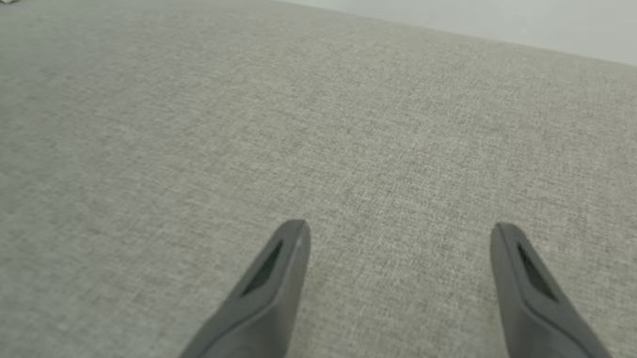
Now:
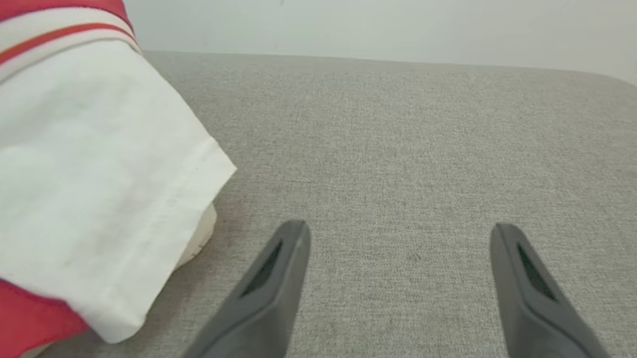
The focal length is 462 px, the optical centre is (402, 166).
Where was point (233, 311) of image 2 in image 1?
on the gripper
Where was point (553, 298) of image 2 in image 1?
on the gripper
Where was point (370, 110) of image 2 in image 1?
out of view
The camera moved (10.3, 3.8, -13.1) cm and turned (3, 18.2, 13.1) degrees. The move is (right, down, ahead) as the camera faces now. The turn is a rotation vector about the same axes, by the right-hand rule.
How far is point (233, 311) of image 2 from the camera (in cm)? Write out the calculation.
In image 1: it moves with the camera, so can't triangulate
Depth ≈ 7.7 cm
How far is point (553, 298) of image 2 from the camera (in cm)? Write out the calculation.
In image 1: it moves with the camera, so can't triangulate
Depth ≈ 8.2 cm
